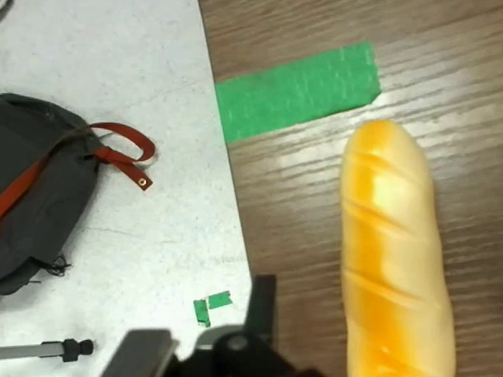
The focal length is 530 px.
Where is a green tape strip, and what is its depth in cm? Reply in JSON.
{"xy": [270, 99], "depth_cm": 19.6}
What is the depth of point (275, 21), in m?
0.197
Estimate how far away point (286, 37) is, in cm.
19.6
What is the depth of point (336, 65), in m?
0.191
